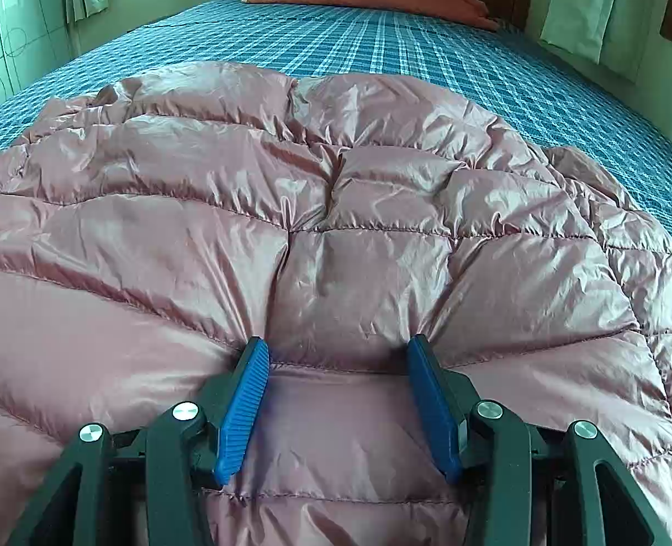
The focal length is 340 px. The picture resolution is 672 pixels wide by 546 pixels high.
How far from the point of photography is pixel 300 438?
0.09 meters

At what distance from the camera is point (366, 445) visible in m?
0.09

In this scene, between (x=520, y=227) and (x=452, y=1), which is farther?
(x=452, y=1)

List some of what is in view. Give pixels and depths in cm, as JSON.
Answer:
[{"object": "jacket", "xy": [307, 202], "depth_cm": 14.8}]

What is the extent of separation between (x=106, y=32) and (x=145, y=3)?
1.230ft

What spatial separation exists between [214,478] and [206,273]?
7.2 centimetres

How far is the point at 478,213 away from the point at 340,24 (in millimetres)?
721

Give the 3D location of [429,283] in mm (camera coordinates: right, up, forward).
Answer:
(36, -4, 127)

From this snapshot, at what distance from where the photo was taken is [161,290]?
0.337ft

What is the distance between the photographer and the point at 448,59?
1.407ft

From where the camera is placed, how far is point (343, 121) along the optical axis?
0.17 metres

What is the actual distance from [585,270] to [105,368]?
0.19 m

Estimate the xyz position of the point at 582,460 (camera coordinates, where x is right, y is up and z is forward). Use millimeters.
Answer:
(54, -42, 51)

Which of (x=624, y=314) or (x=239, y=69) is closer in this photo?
(x=624, y=314)

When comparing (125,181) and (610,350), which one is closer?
(610,350)

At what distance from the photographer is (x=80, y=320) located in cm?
9.0

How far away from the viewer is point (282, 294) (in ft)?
0.41

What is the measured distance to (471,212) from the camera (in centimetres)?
14.3
